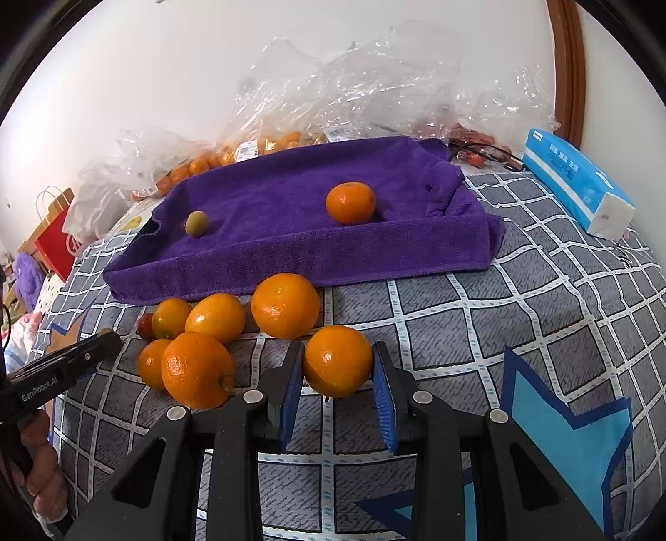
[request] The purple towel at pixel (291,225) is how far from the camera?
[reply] About 22.3 cm.
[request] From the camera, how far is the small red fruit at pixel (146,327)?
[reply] About 14.9 cm.
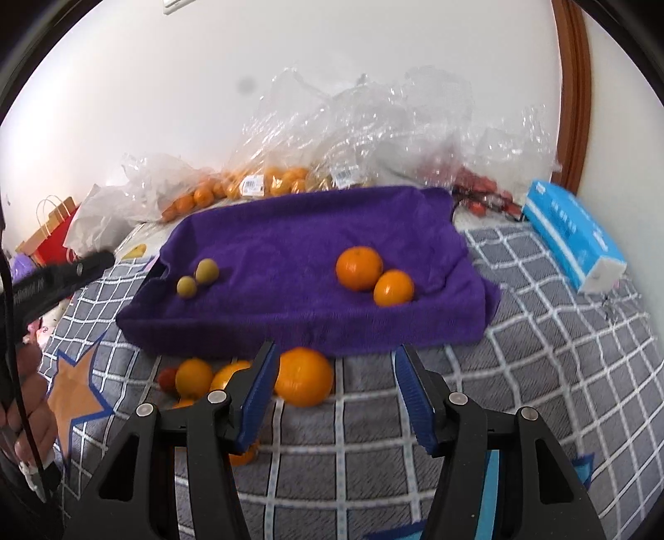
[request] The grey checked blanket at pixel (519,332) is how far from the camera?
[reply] About 16.9 cm.
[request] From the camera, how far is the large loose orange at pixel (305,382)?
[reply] About 14.9 cm.
